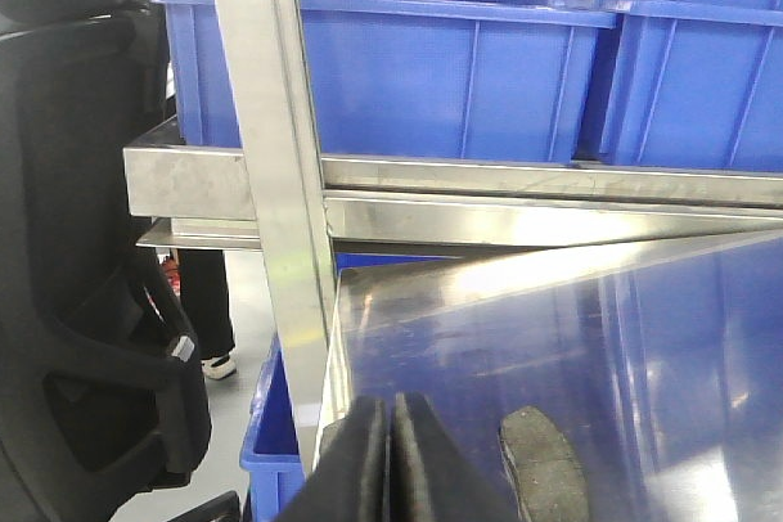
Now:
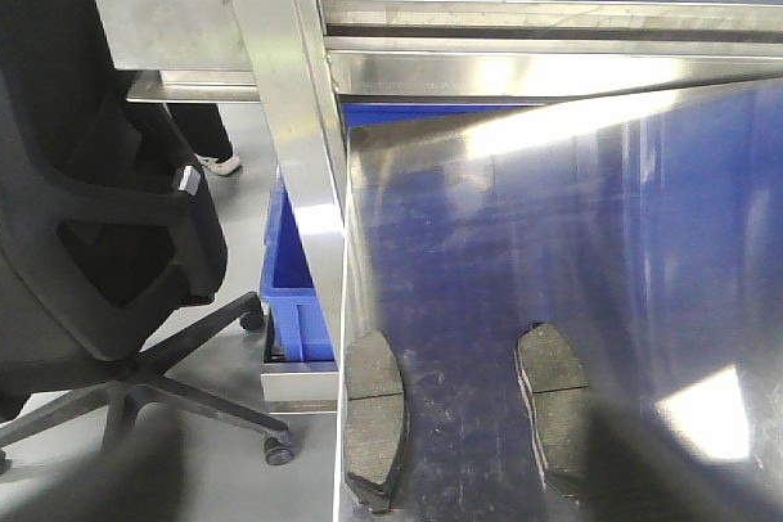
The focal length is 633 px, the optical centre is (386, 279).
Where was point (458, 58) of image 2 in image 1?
[442, 207]
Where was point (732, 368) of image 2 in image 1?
[724, 451]
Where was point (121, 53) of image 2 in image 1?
[138, 201]
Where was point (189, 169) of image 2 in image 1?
[185, 338]
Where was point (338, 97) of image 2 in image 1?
[332, 240]
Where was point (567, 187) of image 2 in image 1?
[546, 309]
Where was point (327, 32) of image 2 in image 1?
[325, 187]
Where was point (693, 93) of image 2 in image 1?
[657, 244]
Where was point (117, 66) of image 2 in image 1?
[133, 212]
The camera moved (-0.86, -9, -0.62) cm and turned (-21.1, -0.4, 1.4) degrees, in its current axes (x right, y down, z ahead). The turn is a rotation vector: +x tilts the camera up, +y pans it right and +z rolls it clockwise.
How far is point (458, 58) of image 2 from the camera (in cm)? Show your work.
In image 1: (442, 207)
Lens distortion: small
Without the rotation = (442, 207) rotated by (21.1, 0.4, -1.4) degrees = (448, -54)
Disparity in y = -54 - 58 = -112 px
Pixels from centre = -54 - 279 = -333 px
Depth = (focal length * move down - pixels from centre * move ahead) / disparity = (633 * (-9) - (-333) * (-0.62)) / (-112) = (-5697 - 206.46) / (-112) = -5903.46 / (-112) = 52.7 cm
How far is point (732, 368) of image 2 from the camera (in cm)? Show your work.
In image 1: (724, 451)
Lens distortion: small
Without the rotation = (724, 451) rotated by (21.1, 0.4, -1.4) degrees = (721, 206)
Disparity in y = 206 - 368 = -162 px
Pixels from centre = 206 - 279 = -73 px
Depth = (focal length * move down - pixels from centre * move ahead) / disparity = (633 * (-9) - (-73) * (-0.62)) / (-162) = (-5697 - 45.26) / (-162) = -5742.26 / (-162) = 35.4 cm
